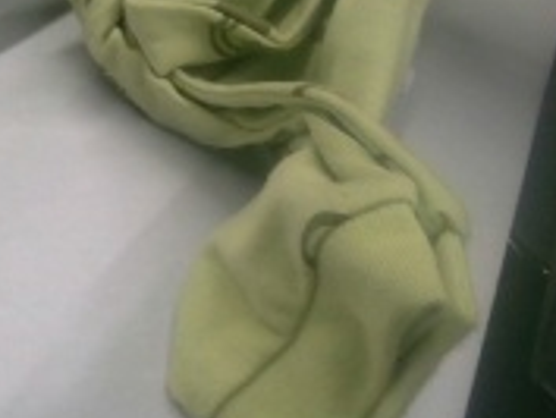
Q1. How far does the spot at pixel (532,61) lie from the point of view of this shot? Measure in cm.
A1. 34.0 centimeters.

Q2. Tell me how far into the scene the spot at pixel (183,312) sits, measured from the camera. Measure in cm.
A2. 16.0 centimeters.

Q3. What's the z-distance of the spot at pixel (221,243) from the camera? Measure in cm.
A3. 15.9 centimeters.

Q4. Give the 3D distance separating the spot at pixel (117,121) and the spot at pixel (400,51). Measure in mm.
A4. 82 millimeters.

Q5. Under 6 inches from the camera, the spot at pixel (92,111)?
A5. No.

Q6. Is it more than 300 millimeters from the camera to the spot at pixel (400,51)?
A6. No.

